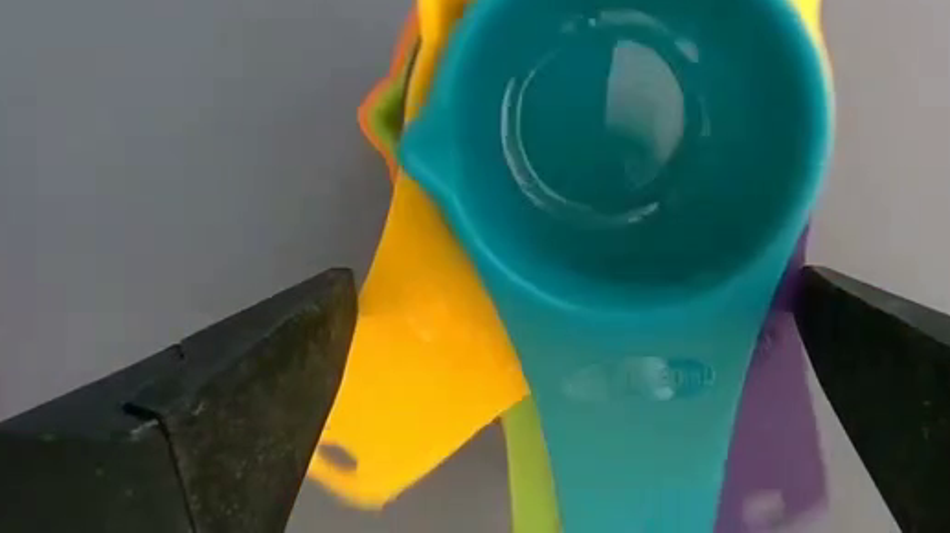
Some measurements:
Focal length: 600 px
Depth-wise, along the approach, the teal measuring cup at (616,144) lies in front of the fingers by 1 centimeter.
In the plane at right angles to the fingers, the tool must move to align with the teal measuring cup by 0 centimeters to the right and 3 centimeters up.
